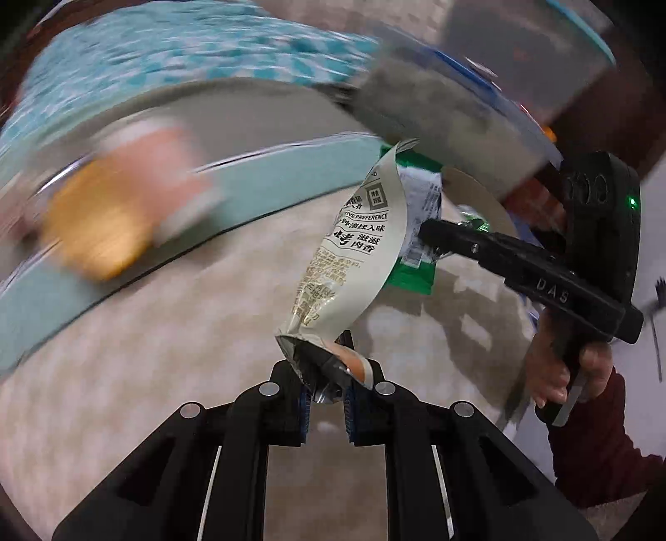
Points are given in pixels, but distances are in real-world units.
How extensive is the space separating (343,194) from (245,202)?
0.316ft

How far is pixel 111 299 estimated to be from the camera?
0.422ft

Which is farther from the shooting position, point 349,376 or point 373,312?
point 373,312

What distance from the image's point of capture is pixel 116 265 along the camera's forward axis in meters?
0.121

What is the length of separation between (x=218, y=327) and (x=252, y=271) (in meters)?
0.047

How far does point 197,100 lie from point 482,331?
1.551 ft

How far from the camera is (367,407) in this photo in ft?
0.236

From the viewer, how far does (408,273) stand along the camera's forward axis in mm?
154

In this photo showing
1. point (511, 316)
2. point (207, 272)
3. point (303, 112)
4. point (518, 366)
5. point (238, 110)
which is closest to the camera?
point (207, 272)

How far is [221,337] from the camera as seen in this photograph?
0.479 ft

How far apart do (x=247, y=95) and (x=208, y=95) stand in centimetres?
6.3

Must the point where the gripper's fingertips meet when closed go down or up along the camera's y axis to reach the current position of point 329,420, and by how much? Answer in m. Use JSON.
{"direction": "down", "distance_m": 0.054}

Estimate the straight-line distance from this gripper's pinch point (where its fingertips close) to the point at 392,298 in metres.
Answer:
0.091

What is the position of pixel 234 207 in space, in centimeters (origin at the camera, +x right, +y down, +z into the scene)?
(-7.7, -5.9, 19.8)

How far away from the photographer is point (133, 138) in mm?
100

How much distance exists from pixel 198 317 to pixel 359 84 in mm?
599

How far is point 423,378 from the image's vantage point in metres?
0.175

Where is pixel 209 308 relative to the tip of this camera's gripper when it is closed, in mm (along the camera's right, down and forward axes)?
(-76, -15, 22)

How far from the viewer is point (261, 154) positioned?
246 mm

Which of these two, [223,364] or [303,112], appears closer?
[223,364]

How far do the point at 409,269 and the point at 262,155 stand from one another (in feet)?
0.642

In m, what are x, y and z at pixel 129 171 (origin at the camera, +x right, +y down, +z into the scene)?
(-0.116, -0.063, 0.107)

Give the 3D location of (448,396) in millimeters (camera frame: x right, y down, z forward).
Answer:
(100, 96, 174)

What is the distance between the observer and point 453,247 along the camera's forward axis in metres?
0.139

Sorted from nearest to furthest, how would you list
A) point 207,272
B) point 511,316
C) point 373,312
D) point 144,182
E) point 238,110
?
1. point 144,182
2. point 207,272
3. point 373,312
4. point 511,316
5. point 238,110

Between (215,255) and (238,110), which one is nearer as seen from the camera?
(215,255)

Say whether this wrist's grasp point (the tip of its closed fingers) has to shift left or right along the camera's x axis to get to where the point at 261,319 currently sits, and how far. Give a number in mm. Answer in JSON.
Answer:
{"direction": "left", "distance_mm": 42}
